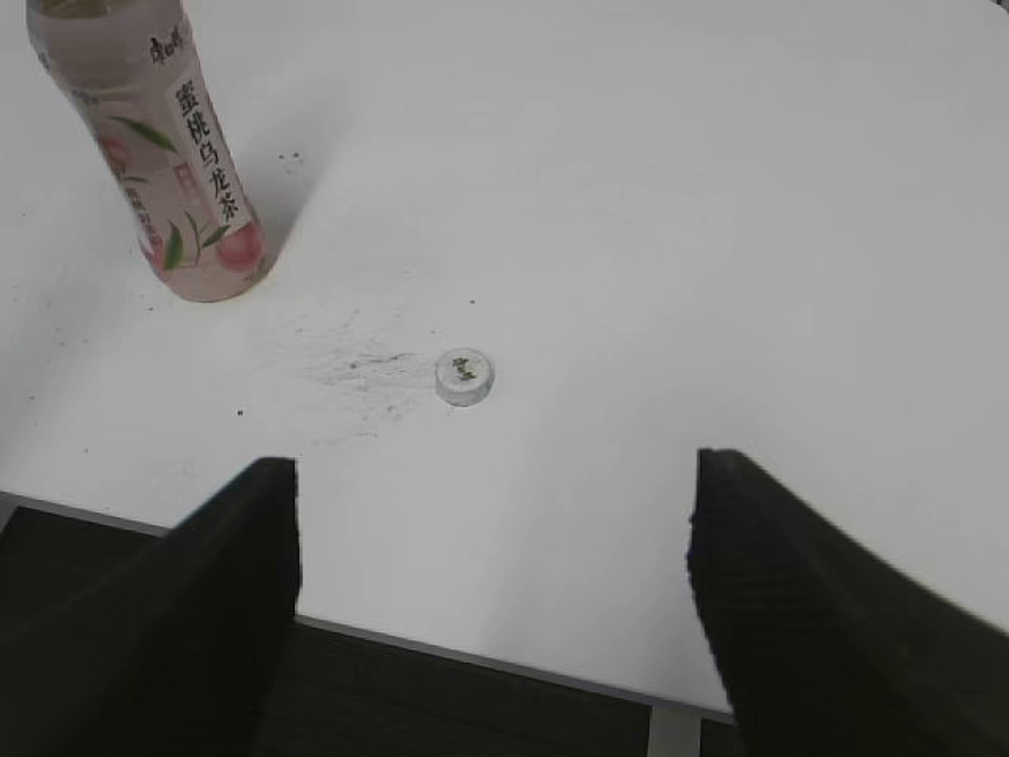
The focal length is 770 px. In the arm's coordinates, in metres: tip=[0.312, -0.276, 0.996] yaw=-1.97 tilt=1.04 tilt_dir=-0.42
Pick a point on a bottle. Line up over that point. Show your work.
Bottle: pixel (120, 59)
Where the gripper would land: (469, 743)
Gap right in the picture ≈ -0.148 m
Gap up in the picture ≈ 0.234 m
Picture right, in the arm's axes = (cos(yaw), sin(yaw)) = (cos(-1.97), sin(-1.97)) = (-0.389, -0.921)
Picture up, in the arm's axes = (-sin(yaw), cos(yaw)) = (0.921, -0.389)
Move = gap right × picture right + gap up × picture up = -0.148 × (-0.389, -0.921) + 0.234 × (0.921, -0.389) = (0.273, 0.045) m
New position = tip + move = (0.312, -0.276) + (0.273, 0.045) = (0.585, -0.231) m
Length of the move = √(0.273² + 0.045²) = 0.277 m
Lined up to begin with (within 0.02 m)? 0.277 ≥ 0.02, so no
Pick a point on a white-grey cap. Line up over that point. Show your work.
White-grey cap: pixel (464, 371)
Where the gripper would land: (469, 743)
Gap right in the picture ≈ -0.005 m
Gap up in the picture ≈ 0.169 m
Picture right, in the arm's axes = (cos(yaw), sin(yaw)) = (cos(-1.97), sin(-1.97)) = (-0.389, -0.921)
Picture up, in the arm's axes = (-sin(yaw), cos(yaw)) = (0.921, -0.389)
Move = gap right × picture right + gap up × picture up = -0.005 × (-0.389, -0.921) + 0.169 × (0.921, -0.389) = (0.158, -0.061) m
New position = tip + move = (0.312, -0.276) + (0.158, -0.061) = (0.470, -0.337) m
Length of the move = √(0.158² + (-0.061)²) = 0.169 m
Lined up to begin with (within 0.02 m)? 0.169 ≥ 0.02, so no
